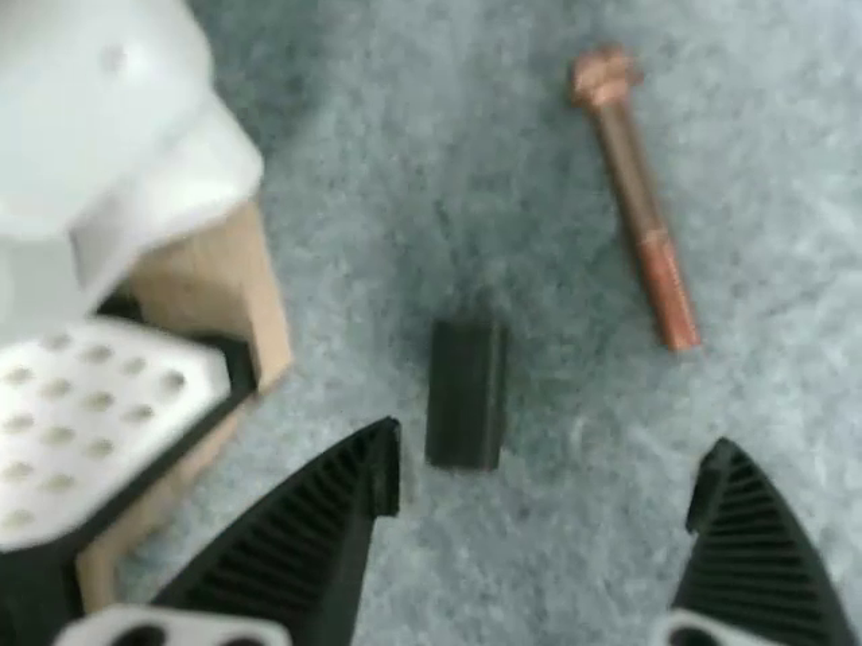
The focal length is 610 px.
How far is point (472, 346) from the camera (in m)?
0.14
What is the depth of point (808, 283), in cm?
15.4
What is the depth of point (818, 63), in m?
0.15
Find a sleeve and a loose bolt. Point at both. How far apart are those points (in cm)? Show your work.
Sleeve: at (468, 393), depth ~ 13.6 cm
Loose bolt: at (633, 202), depth ~ 14.4 cm
Offset in the image plane ~ 5.9 cm
Depth offset = 14.4 - 13.6 = 0.8 cm
Distance = sqrt(offset in the image plane**2 + depth offset**2) = sqrt(5.9**2 + 0.8**2) = 6.0 cm
